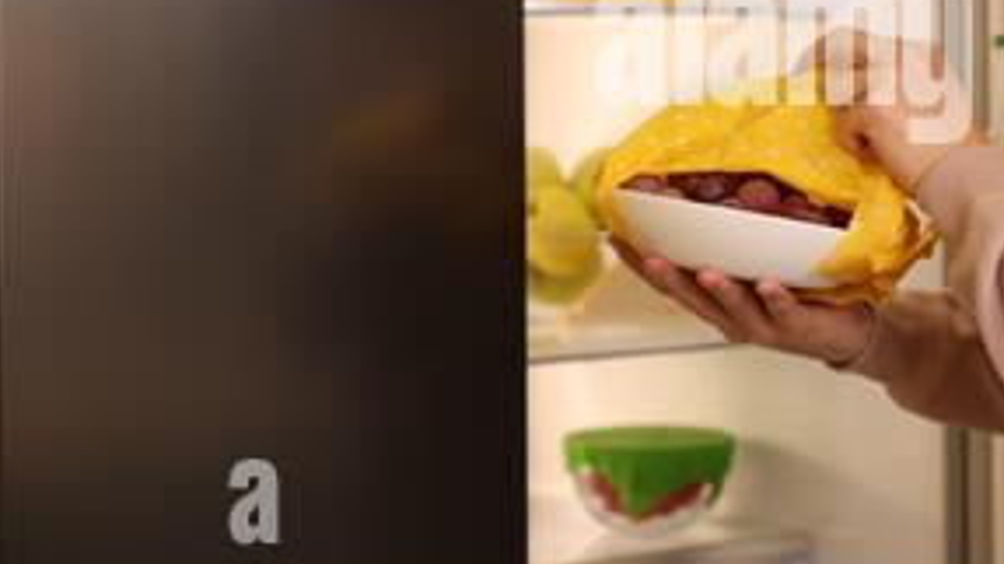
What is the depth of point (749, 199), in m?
2.346
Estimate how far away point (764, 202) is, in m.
2.353
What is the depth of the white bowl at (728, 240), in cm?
234.8
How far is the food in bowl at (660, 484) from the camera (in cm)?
335.6
